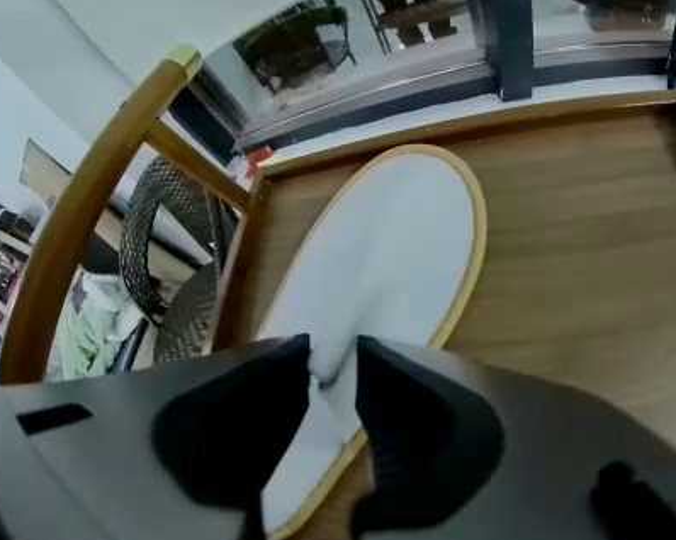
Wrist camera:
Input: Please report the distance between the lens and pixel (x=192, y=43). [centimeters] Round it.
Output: 37 centimeters.
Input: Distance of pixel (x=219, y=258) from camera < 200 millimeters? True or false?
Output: False.
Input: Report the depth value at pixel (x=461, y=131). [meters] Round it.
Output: 0.16 meters.
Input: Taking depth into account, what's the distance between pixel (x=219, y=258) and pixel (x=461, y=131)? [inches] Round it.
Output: 13 inches.
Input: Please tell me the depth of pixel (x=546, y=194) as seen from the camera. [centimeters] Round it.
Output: 13 centimeters.
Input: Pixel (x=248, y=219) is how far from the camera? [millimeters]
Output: 214 millimeters.
